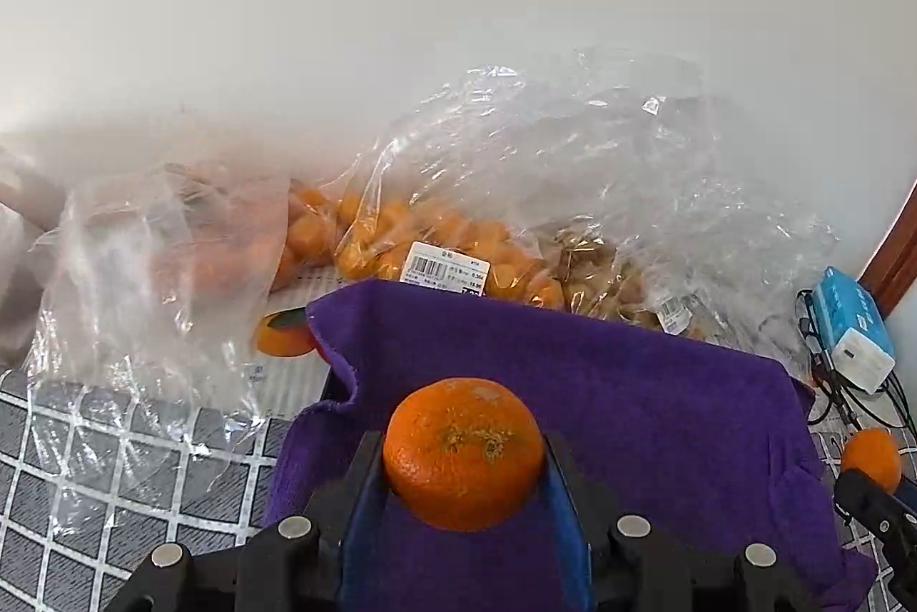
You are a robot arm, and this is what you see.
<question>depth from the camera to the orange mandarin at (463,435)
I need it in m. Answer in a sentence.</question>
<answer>Along the camera's viewing axis, the orange mandarin at (463,435) is 0.101 m out.</answer>
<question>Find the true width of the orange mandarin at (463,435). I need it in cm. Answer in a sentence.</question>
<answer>The width across the orange mandarin at (463,435) works out to 3.9 cm.</answer>
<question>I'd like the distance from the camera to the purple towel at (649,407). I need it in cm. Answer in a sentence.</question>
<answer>The camera sees the purple towel at (649,407) at a depth of 27.5 cm.</answer>
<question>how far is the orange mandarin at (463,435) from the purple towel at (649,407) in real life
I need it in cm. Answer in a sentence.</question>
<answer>Measured point to point, the purple towel at (649,407) and the orange mandarin at (463,435) are 21.6 cm apart.</answer>
